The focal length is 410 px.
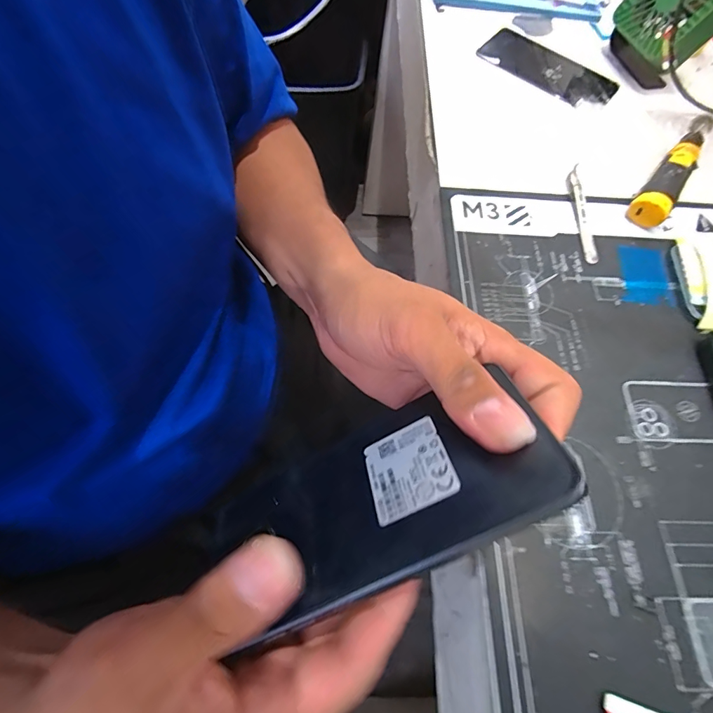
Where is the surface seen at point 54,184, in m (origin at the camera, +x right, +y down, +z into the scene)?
(-0.126, -0.071, 0.167)

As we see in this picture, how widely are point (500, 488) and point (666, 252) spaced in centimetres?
35.4

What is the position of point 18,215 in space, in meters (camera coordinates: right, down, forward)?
(-0.136, -0.057, 0.161)

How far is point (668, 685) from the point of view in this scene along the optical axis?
243mm

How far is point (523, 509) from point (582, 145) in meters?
0.484

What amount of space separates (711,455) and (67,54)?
0.442m

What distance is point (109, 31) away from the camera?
17.1 cm

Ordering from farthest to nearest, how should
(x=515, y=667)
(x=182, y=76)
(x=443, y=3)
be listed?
(x=443, y=3), (x=515, y=667), (x=182, y=76)

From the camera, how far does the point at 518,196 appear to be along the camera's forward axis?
1.286 feet

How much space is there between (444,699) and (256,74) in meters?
0.477

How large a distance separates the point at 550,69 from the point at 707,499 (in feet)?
1.535

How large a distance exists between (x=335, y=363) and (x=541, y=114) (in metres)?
0.435

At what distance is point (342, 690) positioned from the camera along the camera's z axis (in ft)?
0.487

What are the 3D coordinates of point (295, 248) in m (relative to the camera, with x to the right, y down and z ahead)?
(-0.040, -0.070, 0.266)

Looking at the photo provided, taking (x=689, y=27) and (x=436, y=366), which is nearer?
(x=436, y=366)

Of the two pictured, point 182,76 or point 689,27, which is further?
point 689,27

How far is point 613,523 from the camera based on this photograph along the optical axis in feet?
0.914

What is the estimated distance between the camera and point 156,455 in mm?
280

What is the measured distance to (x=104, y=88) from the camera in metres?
0.174

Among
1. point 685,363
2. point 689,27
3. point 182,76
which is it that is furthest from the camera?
point 689,27

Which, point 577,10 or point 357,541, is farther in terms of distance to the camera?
point 577,10

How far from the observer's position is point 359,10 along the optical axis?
860mm

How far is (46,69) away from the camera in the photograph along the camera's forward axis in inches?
6.07
